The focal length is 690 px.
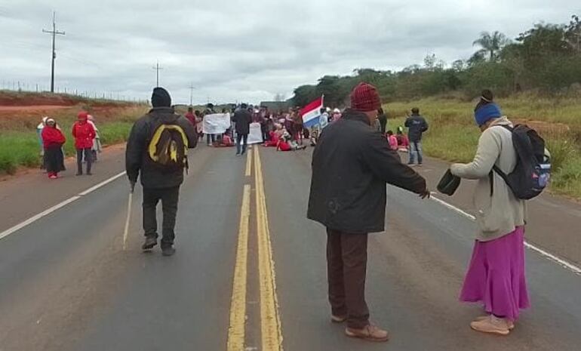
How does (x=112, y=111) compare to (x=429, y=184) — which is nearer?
(x=429, y=184)

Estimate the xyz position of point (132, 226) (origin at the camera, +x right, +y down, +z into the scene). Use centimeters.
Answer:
(-236, 76, 1030)

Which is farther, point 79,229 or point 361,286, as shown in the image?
point 79,229

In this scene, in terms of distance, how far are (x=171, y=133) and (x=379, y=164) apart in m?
3.66

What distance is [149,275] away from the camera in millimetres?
7324

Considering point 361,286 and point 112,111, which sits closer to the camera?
point 361,286

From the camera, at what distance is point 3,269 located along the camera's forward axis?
765 cm

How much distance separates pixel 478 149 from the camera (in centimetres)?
554

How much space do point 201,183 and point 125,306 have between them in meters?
10.1

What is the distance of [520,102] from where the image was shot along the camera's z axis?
165 ft

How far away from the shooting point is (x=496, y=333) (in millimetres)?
5480

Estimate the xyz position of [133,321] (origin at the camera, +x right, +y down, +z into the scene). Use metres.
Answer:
(-1.32, 1.22, 5.80)

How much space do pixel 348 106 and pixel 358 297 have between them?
1.50 m

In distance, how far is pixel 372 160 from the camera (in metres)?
5.20

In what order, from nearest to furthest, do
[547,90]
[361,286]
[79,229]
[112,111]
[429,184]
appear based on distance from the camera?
[361,286] < [79,229] < [429,184] < [547,90] < [112,111]

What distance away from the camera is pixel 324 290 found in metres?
6.66

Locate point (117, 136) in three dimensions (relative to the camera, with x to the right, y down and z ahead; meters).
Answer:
(-9.20, -2.08, 36.72)

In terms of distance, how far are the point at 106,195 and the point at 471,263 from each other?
10.0 m

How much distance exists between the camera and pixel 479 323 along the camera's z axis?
5602 mm

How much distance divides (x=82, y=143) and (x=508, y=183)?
560 inches

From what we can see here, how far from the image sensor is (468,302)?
6078mm

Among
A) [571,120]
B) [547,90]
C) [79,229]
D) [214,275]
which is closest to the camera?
[214,275]

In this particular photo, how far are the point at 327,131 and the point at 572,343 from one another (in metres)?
2.48
